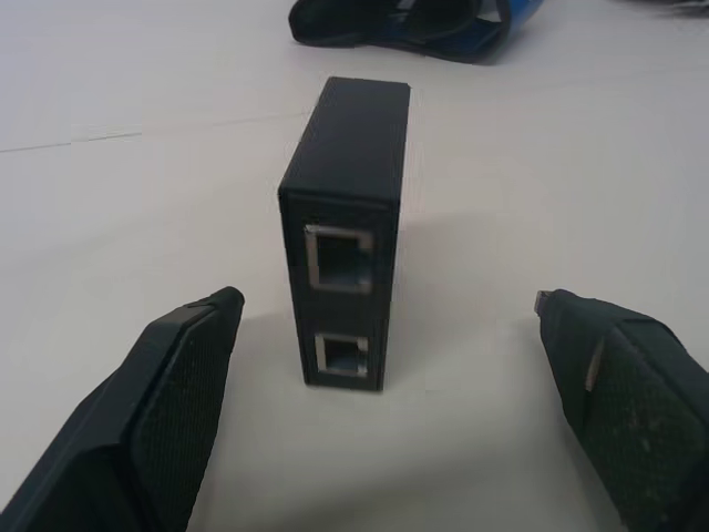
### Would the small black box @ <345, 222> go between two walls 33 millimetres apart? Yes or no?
Yes

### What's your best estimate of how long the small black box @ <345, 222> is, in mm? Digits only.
70

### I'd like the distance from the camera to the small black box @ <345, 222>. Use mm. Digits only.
71

